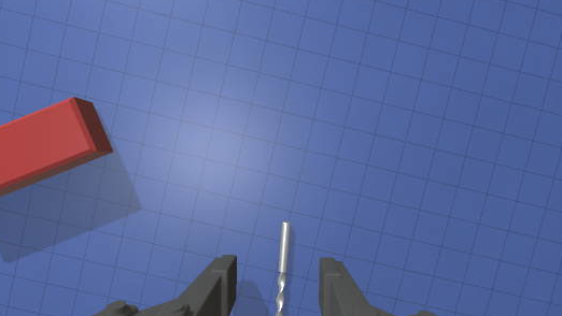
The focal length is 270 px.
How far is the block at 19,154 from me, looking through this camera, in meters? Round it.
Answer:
0.11 meters
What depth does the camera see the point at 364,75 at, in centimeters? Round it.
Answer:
12 centimeters
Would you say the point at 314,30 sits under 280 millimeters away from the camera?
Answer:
yes
